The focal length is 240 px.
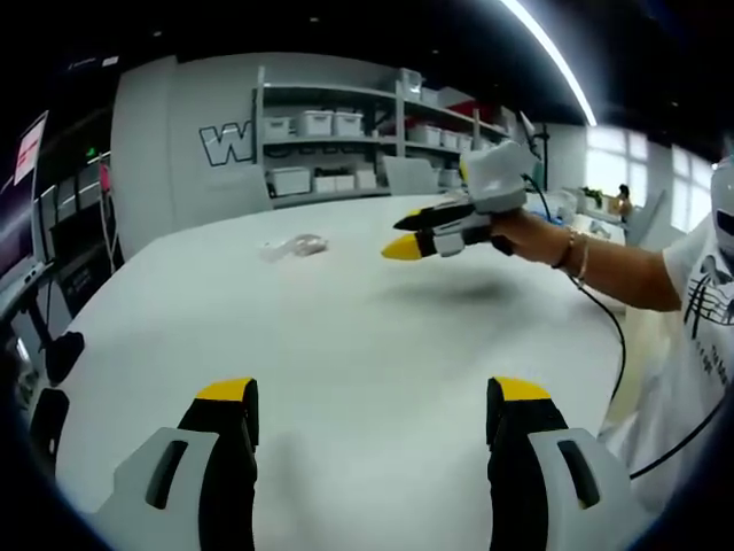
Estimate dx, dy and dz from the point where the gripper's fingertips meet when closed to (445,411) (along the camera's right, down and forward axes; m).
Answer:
(0.053, 0.041, 0.015)

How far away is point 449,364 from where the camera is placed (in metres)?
0.181

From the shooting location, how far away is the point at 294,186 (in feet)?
7.703

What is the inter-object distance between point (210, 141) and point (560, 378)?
118.30 inches

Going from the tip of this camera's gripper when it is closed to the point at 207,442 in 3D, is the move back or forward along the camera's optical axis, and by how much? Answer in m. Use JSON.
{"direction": "back", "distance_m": 0.072}

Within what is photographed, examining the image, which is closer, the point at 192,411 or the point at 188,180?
the point at 192,411

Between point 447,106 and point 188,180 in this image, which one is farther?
point 447,106

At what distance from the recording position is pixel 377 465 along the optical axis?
107 mm

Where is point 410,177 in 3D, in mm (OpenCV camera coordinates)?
(259, -645, 1496)

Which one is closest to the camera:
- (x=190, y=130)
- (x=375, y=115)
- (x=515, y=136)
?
(x=190, y=130)

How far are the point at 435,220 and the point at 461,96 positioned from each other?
465.1 centimetres

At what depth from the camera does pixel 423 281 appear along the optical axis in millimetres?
321

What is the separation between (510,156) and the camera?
20.7 cm

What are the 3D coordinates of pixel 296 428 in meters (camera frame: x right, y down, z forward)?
(-0.048, 0.099, 0.129)

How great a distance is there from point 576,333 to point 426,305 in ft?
0.600

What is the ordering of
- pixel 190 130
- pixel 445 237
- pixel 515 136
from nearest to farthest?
1. pixel 445 237
2. pixel 190 130
3. pixel 515 136

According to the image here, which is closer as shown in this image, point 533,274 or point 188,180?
point 533,274

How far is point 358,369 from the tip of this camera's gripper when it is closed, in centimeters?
6.4

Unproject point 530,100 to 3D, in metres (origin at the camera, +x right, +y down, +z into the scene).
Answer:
(3.276, -3.584, 3.170)

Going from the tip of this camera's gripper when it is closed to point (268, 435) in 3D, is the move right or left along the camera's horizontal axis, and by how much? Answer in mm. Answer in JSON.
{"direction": "left", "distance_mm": 63}

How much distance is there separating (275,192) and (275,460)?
2.544 meters

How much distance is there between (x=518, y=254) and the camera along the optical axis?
0.268 m

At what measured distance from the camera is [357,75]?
2437 millimetres

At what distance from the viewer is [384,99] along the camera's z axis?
229.7cm

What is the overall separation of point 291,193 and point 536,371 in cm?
258.7

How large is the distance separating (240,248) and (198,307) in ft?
0.874

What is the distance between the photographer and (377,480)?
9.7 centimetres
